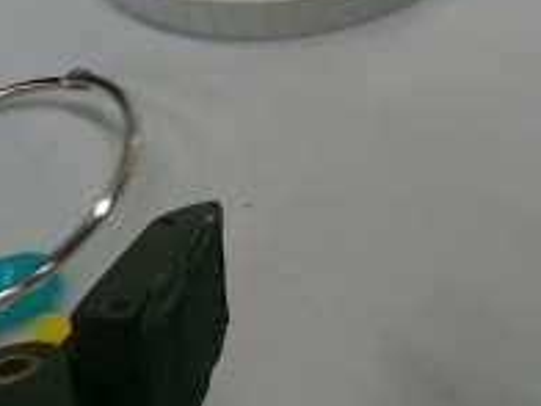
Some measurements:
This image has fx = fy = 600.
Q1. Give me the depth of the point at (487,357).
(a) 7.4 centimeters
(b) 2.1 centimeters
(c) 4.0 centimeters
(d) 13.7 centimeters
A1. d

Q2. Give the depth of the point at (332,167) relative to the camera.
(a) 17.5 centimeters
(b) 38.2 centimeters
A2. a

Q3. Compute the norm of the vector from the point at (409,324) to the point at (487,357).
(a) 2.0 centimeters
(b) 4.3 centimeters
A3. a

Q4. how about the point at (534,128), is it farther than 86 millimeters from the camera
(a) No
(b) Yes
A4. b

